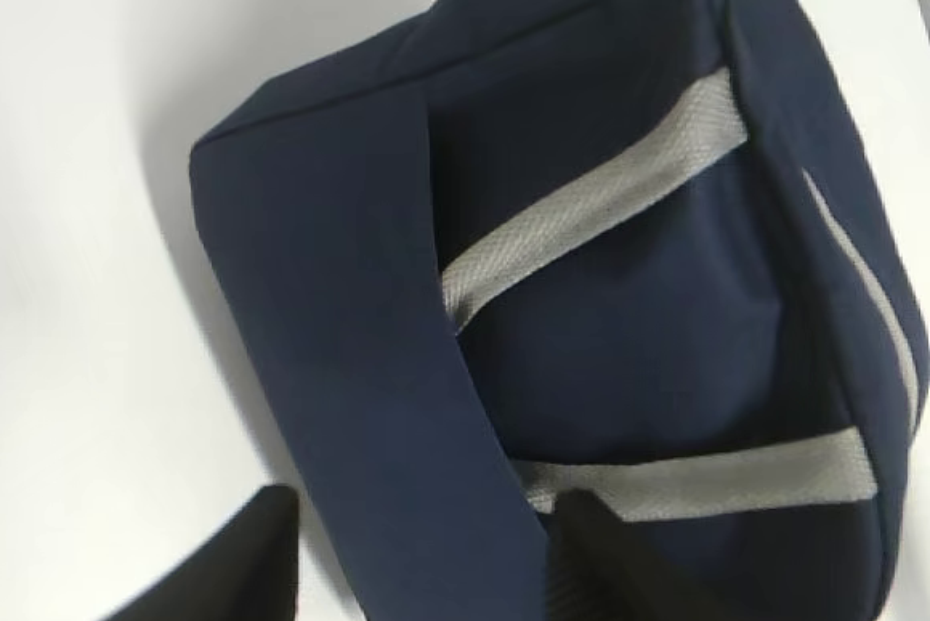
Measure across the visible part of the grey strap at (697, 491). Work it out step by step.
Physical size: about 1.5 cm
Endpoints: (694, 457), (700, 516)
Size in the image = sqrt((700 - 694)^2 + (516 - 457)^2) = 59 px
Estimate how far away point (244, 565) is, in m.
0.090
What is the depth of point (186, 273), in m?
0.378
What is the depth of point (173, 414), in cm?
37.1
